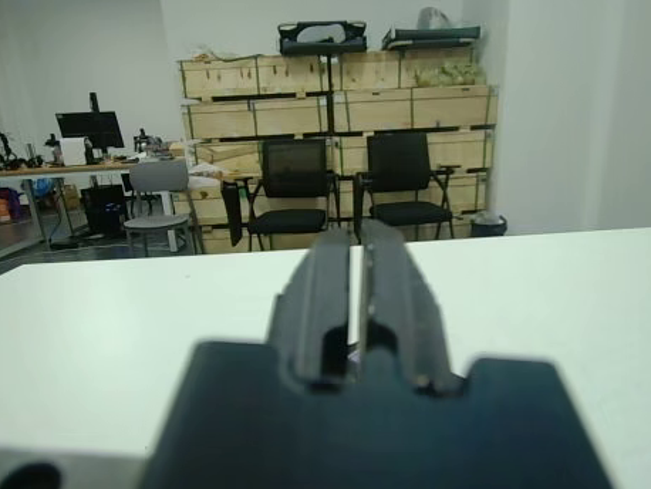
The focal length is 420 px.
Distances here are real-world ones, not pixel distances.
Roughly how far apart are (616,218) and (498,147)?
0.821 metres

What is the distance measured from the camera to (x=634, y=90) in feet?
7.328

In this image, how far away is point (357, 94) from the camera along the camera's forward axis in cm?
271.8

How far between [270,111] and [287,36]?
45.1 cm

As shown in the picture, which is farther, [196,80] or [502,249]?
[196,80]

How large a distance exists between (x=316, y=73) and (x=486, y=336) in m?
2.610

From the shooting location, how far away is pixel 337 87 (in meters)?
2.726

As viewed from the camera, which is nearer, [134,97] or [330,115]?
[330,115]

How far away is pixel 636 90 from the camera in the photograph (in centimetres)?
223.2

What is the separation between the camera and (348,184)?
278.0 cm

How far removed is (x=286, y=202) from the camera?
263.2 cm

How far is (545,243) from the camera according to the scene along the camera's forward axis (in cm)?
65.9

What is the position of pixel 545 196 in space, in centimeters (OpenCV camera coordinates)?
(132.7, -28.8, 249.4)

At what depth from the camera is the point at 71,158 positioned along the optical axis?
3033 mm

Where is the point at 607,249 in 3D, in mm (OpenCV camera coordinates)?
(429, 7, 617)

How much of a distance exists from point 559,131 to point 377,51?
1190mm

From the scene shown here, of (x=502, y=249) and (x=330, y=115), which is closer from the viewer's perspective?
(x=502, y=249)

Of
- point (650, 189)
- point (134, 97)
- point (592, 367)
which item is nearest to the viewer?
point (592, 367)

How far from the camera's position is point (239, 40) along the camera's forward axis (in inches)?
119.22

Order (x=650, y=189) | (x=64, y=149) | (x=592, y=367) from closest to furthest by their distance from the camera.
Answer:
(x=592, y=367)
(x=650, y=189)
(x=64, y=149)

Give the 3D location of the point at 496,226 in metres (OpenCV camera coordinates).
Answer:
(1.021, -0.106, 2.461)

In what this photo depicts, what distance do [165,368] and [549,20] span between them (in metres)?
2.646

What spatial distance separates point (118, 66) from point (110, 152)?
1091mm
